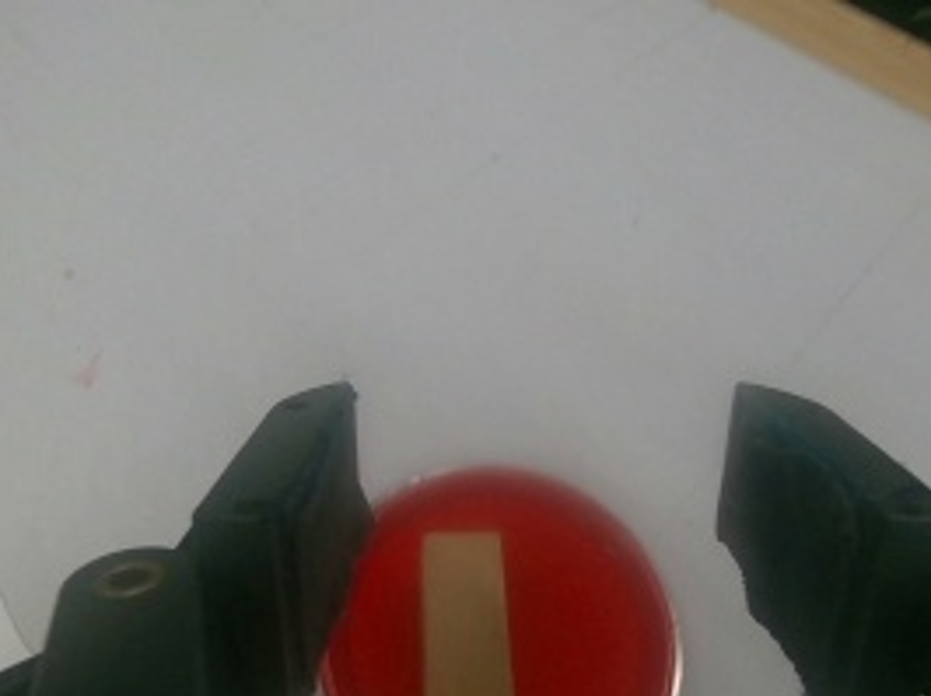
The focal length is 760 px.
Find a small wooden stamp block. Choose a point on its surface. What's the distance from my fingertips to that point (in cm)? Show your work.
Where the fingertips would meet: pixel (541, 463), depth ≈ 11.2 cm
Small wooden stamp block: pixel (467, 631), depth ≈ 13.5 cm
Forward = object depth − fingertip depth = 13.5 − 11.2 = 2.3 cm
Right of the fingertips ≈ -1.1 cm
Down from the fingertips ≈ 3.1 cm
Total distance = √(forward² + right² + down²) = √(2.3² + (-1.1)² + 3.1²) = 4.0 cm
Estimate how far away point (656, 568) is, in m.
0.171
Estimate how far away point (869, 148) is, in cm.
29.2
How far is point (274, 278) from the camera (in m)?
0.222
